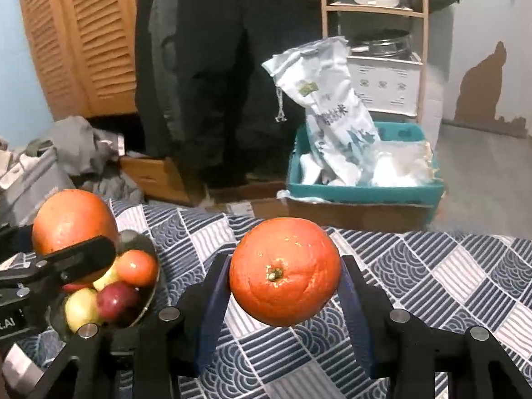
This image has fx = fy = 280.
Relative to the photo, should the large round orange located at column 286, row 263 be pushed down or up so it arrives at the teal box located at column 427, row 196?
up
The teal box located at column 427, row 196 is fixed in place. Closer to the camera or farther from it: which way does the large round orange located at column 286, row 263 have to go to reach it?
farther
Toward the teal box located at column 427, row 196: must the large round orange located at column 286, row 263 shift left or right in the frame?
right
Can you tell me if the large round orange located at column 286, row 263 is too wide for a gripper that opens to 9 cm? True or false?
false
